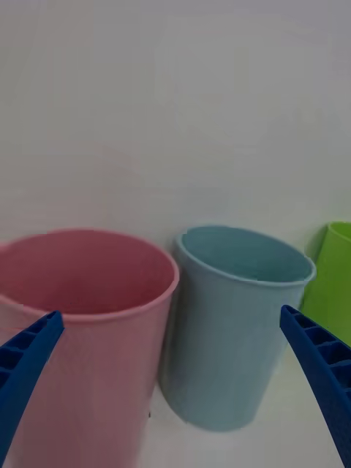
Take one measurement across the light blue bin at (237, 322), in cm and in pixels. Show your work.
True size ≈ 26.8 cm
Edge pixels: (177, 415), (255, 232)
Size in pixels = √((255 − 177)² + (415 − 232)²) = 199 px
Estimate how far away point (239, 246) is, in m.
0.427
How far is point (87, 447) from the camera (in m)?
0.249
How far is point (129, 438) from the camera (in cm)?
27.7
